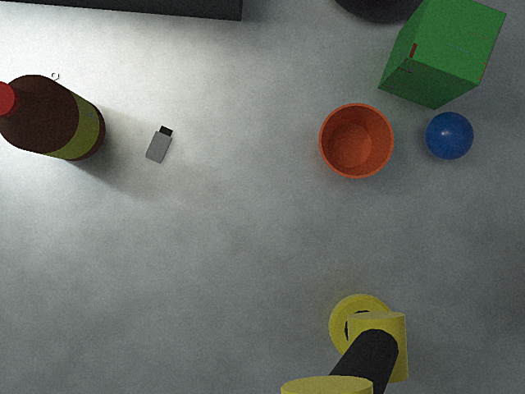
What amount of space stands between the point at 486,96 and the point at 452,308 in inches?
10.10

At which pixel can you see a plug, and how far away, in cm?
(159,144), 103.0 cm

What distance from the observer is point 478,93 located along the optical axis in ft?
3.409

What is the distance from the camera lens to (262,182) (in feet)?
3.405

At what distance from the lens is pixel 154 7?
100.5 centimetres

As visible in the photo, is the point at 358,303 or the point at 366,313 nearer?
the point at 366,313

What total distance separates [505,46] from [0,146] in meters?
0.617

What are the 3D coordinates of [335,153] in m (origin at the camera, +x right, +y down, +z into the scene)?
(0.088, -0.052, 1.034)

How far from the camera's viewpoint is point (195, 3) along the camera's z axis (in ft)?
3.171

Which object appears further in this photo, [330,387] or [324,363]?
[324,363]

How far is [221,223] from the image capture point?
3.404 ft

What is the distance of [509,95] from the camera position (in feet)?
3.409

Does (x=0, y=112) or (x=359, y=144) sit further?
(x=359, y=144)

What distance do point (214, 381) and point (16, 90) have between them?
17.66 inches

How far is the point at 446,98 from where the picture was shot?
93.9cm

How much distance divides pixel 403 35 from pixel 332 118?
0.393ft

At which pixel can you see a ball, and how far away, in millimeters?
(449, 135), 982 millimeters

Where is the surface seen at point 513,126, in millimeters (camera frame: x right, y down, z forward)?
(301, -84, 1039)

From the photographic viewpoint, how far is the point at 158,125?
1039 mm
